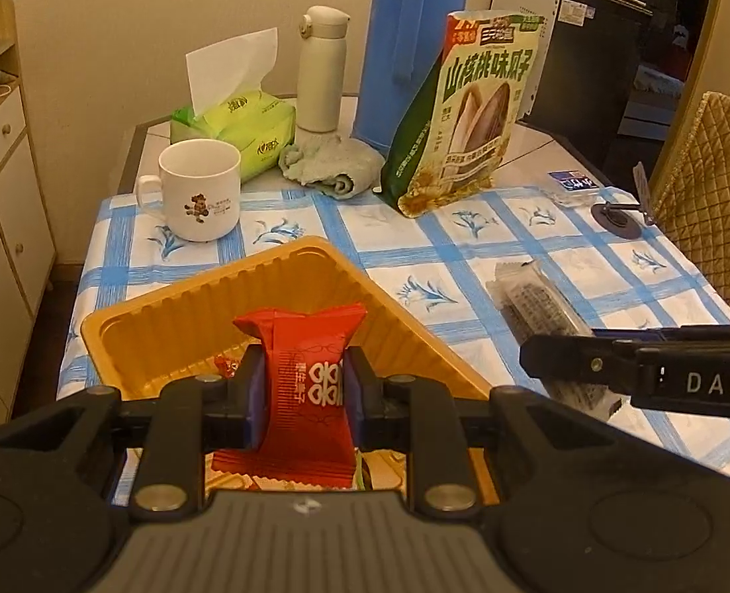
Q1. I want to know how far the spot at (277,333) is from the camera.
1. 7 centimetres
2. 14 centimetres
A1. 2

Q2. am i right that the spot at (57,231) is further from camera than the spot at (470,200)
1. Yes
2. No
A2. 1

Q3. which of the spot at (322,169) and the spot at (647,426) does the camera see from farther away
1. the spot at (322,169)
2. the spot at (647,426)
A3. 1

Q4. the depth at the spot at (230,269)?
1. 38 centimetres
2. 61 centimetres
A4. 1

